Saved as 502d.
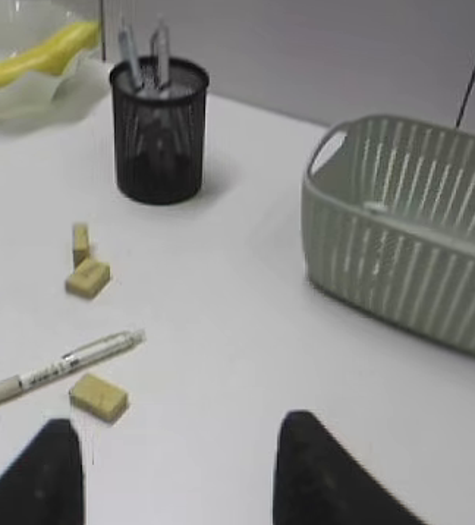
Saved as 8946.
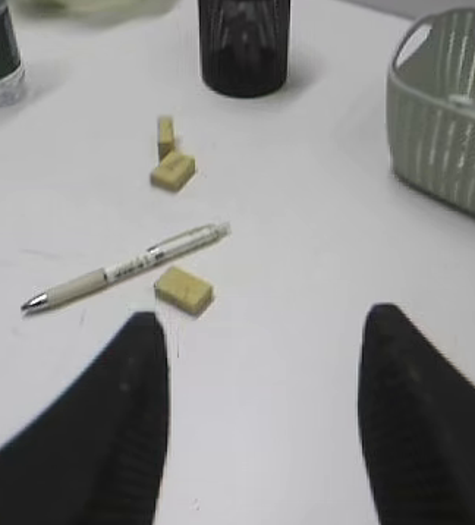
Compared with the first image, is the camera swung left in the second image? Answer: yes
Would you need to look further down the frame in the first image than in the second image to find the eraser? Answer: yes
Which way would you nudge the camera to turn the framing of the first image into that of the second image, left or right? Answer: left
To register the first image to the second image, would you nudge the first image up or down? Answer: up
